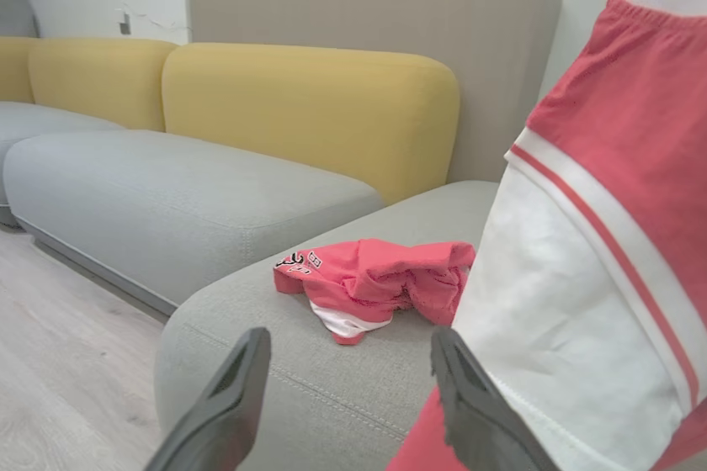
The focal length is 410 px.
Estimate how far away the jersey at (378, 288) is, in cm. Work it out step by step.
Actual span ~ 9.6 cm
Edge pixels: (369, 238), (385, 324)
Apparent span = sqrt((385 - 369)**2 + (324 - 238)**2) = 87 px
Distance = focal length * actual span / apparent span = 410 * 9.6 / 87 = 45.2 cm
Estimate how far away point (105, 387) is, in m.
0.833
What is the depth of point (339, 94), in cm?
119.5
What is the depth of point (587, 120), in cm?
17.8
